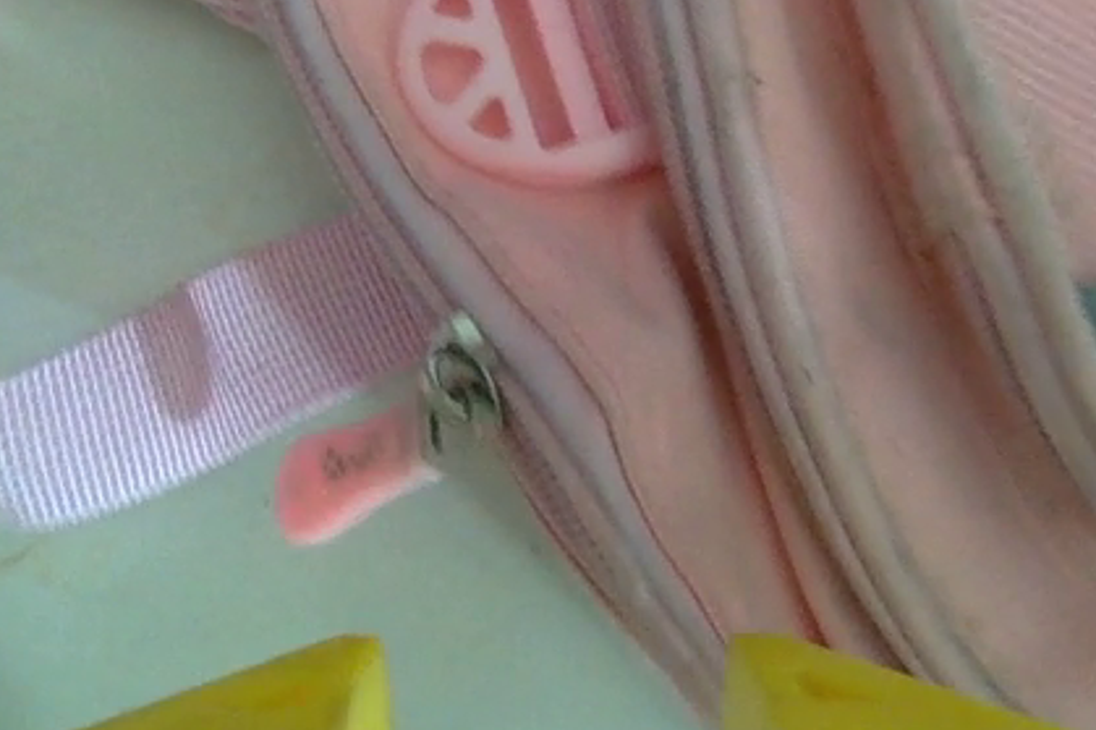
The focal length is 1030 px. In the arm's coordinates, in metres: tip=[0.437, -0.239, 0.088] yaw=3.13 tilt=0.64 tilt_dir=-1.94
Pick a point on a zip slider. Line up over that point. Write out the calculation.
Zip slider: pixel (341, 477)
Spot straight below the gripper: (453, 591)
Gap right in the picture ~ -0.016 m
Gap up in the picture ~ 0.017 m
Picture right, in the arm's axes = (cos(yaw), sin(yaw)) = (cos(3.13), sin(3.13)) = (-1.000, 0.012)
Picture up, in the arm's axes = (-sin(yaw), cos(yaw)) = (-0.012, -1.000)
Move = gap right * picture right + gap up * picture up = -0.016 * (-1.000, 0.012) + 0.017 * (-0.012, -1.000) = (0.016, -0.017) m
New position = tip + move = (0.437, -0.239) + (0.016, -0.017) = (0.453, -0.256) m
Length of the move = sqrt(0.016**2 + (-0.017)**2) = 0.023 m
Lined up before moving (within 0.02 m)? 0.023 >= 0.02, so no
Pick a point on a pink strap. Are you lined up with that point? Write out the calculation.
Pink strap: pixel (307, 320)
Spot straight below the gripper: (453, 591)
Gap right in the picture ~ -0.021 m
Gap up in the picture ~ 0.040 m
Picture right, in the arm's axes = (cos(yaw), sin(yaw)) = (cos(3.13), sin(3.13)) = (-1.000, 0.012)
Picture up, in the arm's axes = (-sin(yaw), cos(yaw)) = (-0.012, -1.000)
Move = gap right * picture right + gap up * picture up = -0.021 * (-1.000, 0.012) + 0.040 * (-0.012, -1.000) = (0.021, -0.040) m
New position = tip + move = (0.437, -0.239) + (0.021, -0.040) = (0.458, -0.279) m
Length of the move = sqrt(0.021**2 + (-0.040)**2) = 0.045 m
Lined up (within 0.02 m)? 0.045 >= 0.02, so no
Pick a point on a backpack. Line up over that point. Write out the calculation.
Backpack: pixel (835, 87)
Spot straight below the gripper: (453, 591)
Gap right in the picture ~ 0.036 m
Gap up in the picture ~ 0.062 m
Picture right, in the arm's axes = (cos(yaw), sin(yaw)) = (cos(3.13), sin(3.13)) = (-1.000, 0.012)
Picture up, in the arm's axes = (-sin(yaw), cos(yaw)) = (-0.012, -1.000)
Move = gap right * picture right + gap up * picture up = 0.036 * (-1.000, 0.012) + 0.062 * (-0.012, -1.000) = (-0.037, -0.062) m
New position = tip + move = (0.437, -0.239) + (-0.037, -0.062) = (0.400, -0.301) m
Length of the move = sqrt((-0.037)**2 + (-0.062)**2) = 0.072 m
Lined up before moving (within 0.02 m)? 0.072 >= 0.02, so no
